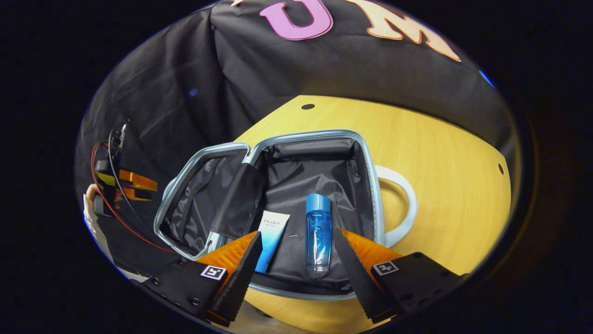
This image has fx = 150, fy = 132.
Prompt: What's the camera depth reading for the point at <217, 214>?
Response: 20.5 cm

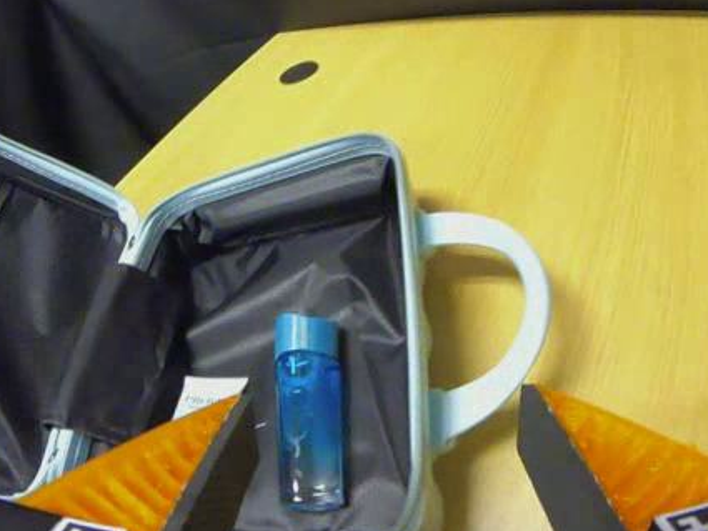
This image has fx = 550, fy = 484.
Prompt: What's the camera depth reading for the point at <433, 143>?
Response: 49.7 cm

